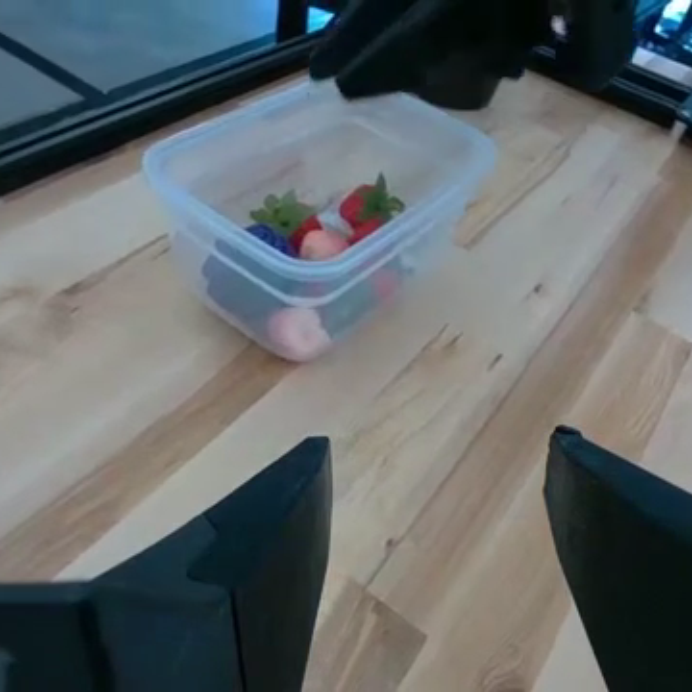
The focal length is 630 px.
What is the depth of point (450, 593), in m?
0.263
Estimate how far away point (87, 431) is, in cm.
28.5
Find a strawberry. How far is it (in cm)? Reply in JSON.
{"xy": [368, 202], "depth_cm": 39.7}
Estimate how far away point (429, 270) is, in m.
0.403
